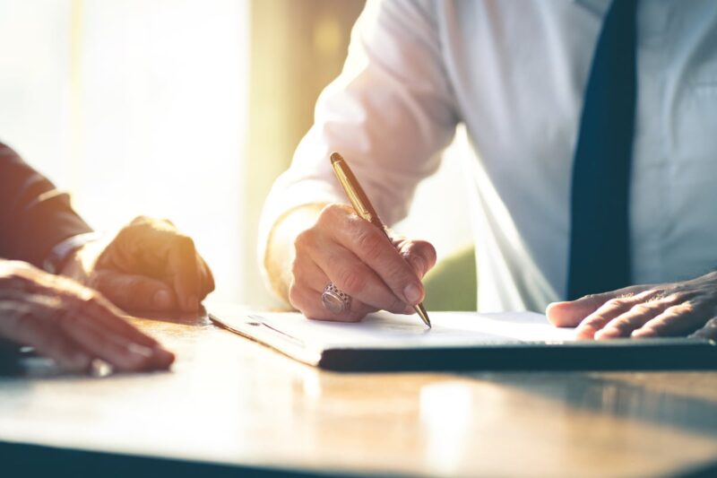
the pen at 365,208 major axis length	13.0 cm
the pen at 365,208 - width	1.0 cm
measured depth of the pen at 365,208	78.2 cm
